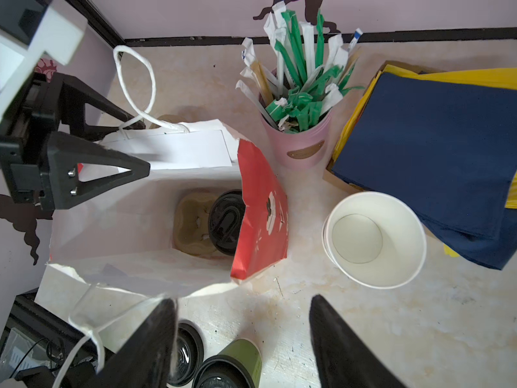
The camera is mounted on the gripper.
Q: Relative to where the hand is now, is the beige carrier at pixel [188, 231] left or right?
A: left
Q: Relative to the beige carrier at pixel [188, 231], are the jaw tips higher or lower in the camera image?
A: lower
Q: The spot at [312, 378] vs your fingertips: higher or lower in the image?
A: lower
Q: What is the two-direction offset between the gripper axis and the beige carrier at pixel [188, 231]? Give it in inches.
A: 3.8 left; 6.9 down
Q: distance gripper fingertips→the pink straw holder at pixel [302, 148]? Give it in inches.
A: 10.4
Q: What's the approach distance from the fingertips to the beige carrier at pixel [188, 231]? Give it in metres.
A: 0.270
